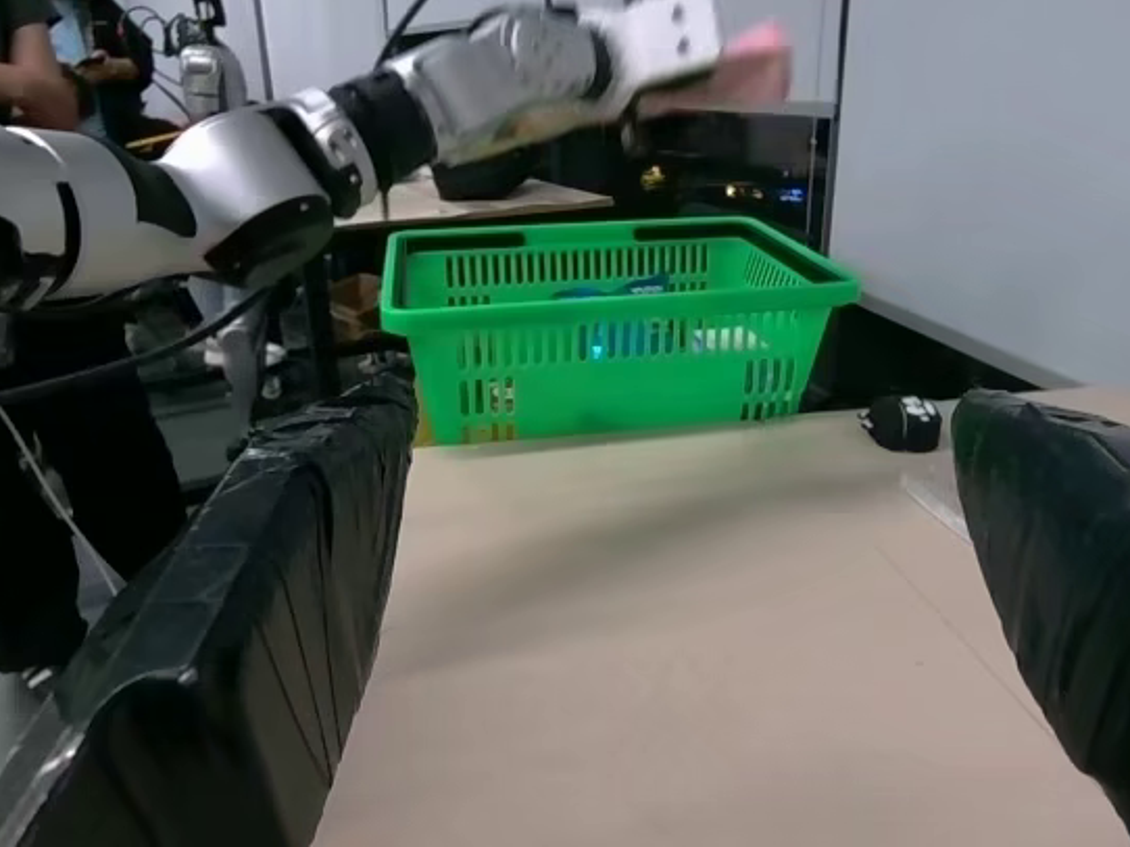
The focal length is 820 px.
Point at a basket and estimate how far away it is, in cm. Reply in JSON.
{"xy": [607, 336], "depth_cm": 64.3}
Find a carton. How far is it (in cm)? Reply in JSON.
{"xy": [757, 49], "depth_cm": 44.0}
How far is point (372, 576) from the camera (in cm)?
8.3
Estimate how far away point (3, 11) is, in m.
1.045
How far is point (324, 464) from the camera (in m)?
0.073
